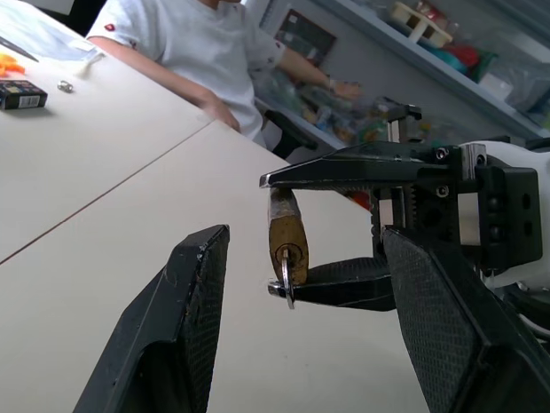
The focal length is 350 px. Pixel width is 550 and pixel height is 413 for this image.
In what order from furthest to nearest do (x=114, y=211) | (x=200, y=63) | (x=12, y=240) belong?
(x=200, y=63), (x=114, y=211), (x=12, y=240)

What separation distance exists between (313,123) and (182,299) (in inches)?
55.45

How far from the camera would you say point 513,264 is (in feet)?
0.421

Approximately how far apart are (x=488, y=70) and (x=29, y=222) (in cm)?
150.9

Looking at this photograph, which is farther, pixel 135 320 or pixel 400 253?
pixel 400 253

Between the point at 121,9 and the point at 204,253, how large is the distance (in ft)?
2.925

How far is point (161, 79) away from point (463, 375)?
789mm

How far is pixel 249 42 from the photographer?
39.34 inches

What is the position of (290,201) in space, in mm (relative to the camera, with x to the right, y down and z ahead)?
(5, -2, 117)

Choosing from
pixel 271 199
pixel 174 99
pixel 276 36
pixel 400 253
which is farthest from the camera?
pixel 276 36

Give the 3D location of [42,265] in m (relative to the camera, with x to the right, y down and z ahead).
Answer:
(-0.148, 0.037, 0.220)

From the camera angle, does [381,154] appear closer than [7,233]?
Yes

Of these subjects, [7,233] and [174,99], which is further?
[174,99]

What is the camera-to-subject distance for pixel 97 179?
1.051ft

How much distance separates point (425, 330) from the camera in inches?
2.99

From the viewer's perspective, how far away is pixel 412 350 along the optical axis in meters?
0.084

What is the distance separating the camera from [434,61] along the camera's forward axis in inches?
48.17

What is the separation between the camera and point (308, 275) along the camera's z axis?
130 mm

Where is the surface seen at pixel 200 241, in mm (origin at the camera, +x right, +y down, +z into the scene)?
(-18, 8, 84)

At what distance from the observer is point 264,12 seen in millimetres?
1461

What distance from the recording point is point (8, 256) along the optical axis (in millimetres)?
212

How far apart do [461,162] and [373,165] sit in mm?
37

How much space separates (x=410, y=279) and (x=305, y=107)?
1.370 meters
